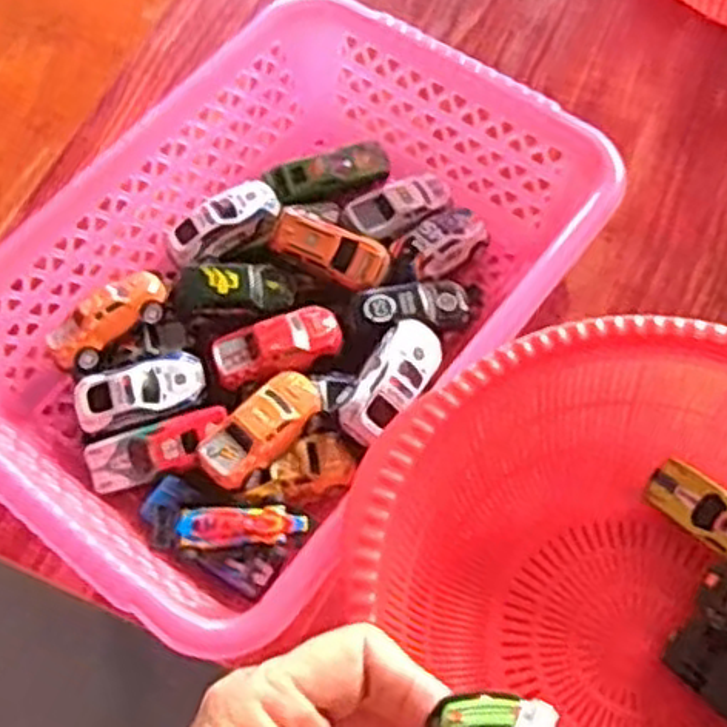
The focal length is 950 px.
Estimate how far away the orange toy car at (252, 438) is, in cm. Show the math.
Opposite edges: (209, 478), (314, 381)
Real size ≈ 6.7 cm
Size in the image = √((314 - 209)² + (478 - 381)²) = 143 px
Distance = focal length × real size / size in the image = 950 × 6.7 / 143 = 44.5 cm
